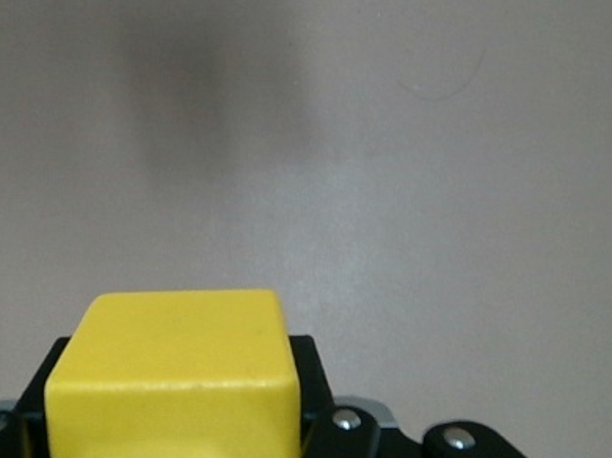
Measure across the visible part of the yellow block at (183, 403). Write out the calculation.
Physical size ≈ 4.9 cm
Opposite edges: (46, 403), (298, 403)
Size in pixels = 298 − 46 = 252 px
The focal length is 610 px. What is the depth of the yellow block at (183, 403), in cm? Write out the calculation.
Depth = focal length × physical size ÷ size in pixels = 610 × 4.9 ÷ 252 = 11.9 cm
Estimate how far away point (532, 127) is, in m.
0.37
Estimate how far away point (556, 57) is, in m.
0.36
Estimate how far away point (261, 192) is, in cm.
38.1
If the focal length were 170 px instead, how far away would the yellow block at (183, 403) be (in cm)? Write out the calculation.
Depth = focal length × physical size ÷ size in pixels = 170 × 4.9 ÷ 252 = 3.3 cm
